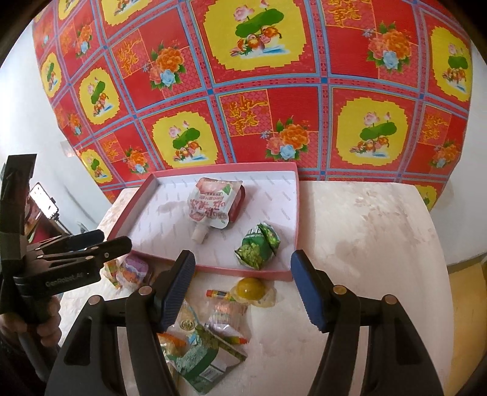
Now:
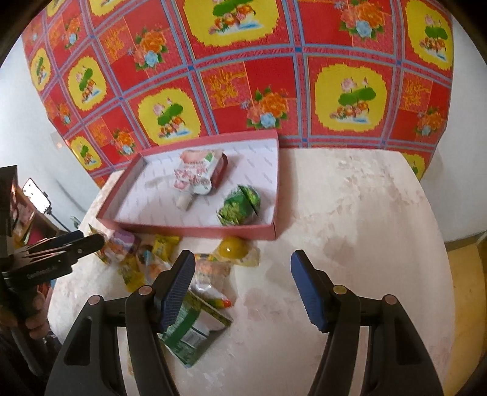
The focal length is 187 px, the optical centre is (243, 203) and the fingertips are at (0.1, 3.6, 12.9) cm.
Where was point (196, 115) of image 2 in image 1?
[213, 142]
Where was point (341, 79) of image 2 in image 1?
[364, 113]
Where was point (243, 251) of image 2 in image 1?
[260, 292]
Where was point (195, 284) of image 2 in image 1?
[213, 324]
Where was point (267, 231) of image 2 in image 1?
[285, 275]
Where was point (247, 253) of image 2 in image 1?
[264, 294]
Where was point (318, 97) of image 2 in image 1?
[340, 130]
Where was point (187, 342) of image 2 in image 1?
[205, 377]
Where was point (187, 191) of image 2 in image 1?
[203, 224]
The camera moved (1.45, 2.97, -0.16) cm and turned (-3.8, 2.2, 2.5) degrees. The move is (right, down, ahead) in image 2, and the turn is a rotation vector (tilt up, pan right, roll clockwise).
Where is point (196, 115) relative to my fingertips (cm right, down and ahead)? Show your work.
Match in image 1: (213, 142)
Lens distortion: too large to triangulate
Estimated depth ≈ 27.1 cm
Right of the camera ≈ -7.7 cm
Down from the camera ≈ -14.1 cm
Offset = (right, down, depth) - fingertips = (-7.7, -14.1, 27.1) - (0.1, 3.6, 12.9) = (-7.8, -17.7, 14.2) cm
Would the fingertips close on that exact spot? no
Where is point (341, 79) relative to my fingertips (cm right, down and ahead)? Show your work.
Match in image 1: (364, 113)
Lens distortion: too large to triangulate
Estimated depth ≈ 18.5 cm
Right of the camera ≈ 13.0 cm
Down from the camera ≈ -16.7 cm
Offset = (right, down, depth) - fingertips = (13.0, -16.7, 18.5) - (0.1, 3.6, 12.9) = (12.9, -20.3, 5.6) cm
Would the fingertips close on that exact spot? no
